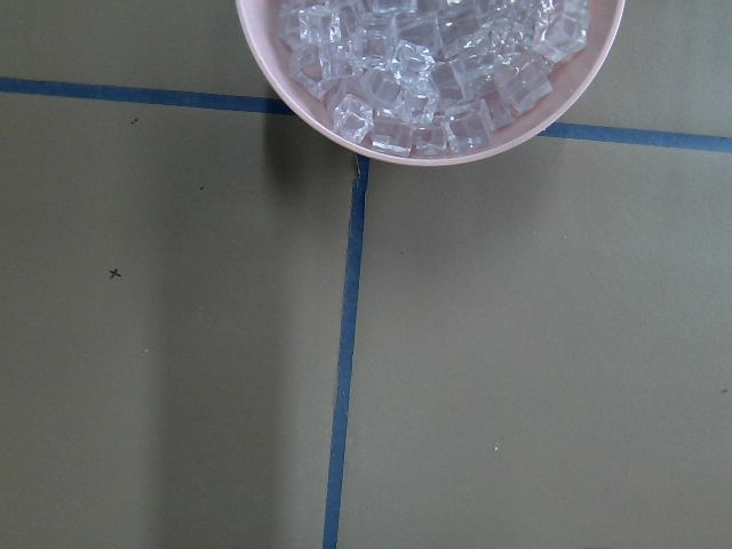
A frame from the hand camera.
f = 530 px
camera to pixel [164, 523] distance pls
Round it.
About 0.38 m
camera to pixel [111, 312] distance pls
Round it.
About 0.37 m
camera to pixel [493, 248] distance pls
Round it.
About 0.37 m
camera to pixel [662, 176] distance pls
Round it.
About 0.37 m
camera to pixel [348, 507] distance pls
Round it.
About 0.38 m
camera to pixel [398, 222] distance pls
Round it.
About 0.37 m
